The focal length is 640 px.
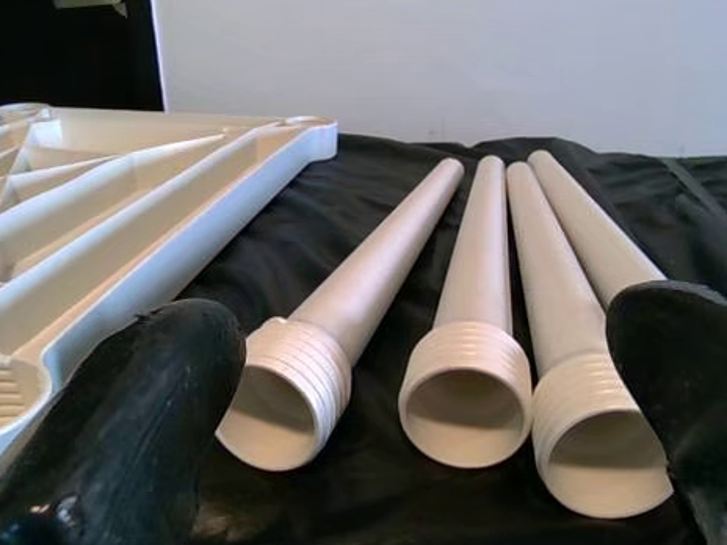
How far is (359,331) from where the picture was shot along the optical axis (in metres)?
0.245

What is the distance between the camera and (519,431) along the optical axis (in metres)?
0.196

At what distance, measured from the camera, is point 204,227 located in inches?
14.84

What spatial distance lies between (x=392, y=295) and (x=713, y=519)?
233 millimetres

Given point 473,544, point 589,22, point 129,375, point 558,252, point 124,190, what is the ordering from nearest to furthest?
1. point 129,375
2. point 473,544
3. point 558,252
4. point 124,190
5. point 589,22

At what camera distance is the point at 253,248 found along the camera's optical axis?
41.2cm

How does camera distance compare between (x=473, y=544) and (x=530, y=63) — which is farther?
(x=530, y=63)

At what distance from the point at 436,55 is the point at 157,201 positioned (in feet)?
1.591

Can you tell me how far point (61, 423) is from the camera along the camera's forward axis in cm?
6.3

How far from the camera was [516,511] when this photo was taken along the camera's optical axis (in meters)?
0.173

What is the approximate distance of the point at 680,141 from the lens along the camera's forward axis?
76.1cm

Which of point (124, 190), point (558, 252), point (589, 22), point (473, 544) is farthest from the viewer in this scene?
point (589, 22)

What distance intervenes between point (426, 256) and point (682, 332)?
1.026ft

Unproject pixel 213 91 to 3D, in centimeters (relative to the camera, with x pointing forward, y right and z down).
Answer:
(83.7, -19.9, -24.0)

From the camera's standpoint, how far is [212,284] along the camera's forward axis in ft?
1.175

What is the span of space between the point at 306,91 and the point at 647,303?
0.773 m

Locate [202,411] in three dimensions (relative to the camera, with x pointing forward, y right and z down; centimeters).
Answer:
(8.3, -2.1, 1.8)

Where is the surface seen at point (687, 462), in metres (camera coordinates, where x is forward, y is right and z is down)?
(0.081, 0.042, 0.025)

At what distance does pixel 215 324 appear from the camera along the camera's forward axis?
9.2cm

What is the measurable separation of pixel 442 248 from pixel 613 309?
1.032 feet

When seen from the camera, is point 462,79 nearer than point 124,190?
No

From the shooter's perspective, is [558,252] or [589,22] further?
[589,22]

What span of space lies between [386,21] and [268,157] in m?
0.338
